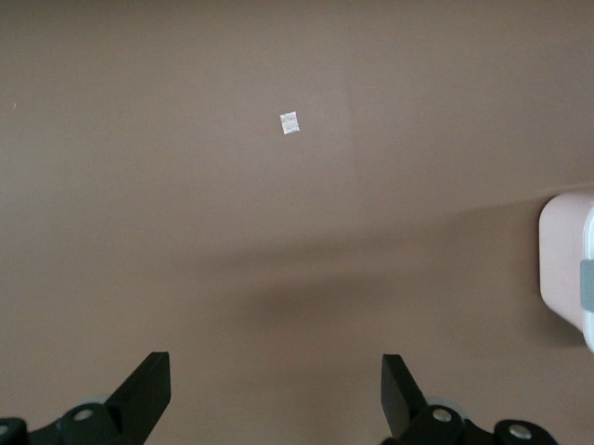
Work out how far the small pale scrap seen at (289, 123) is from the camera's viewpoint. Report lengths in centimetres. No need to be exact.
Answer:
Approximately 54 cm.
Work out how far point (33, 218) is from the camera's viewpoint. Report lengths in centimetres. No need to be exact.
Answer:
Approximately 57 cm.
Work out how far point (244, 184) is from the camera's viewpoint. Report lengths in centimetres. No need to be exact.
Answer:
Approximately 55 cm.
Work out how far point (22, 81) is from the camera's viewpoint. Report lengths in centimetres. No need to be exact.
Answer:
Approximately 53 cm.
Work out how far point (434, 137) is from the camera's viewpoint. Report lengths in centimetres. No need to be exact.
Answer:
Approximately 54 cm.
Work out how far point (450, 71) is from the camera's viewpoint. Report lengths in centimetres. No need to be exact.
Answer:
Approximately 52 cm.
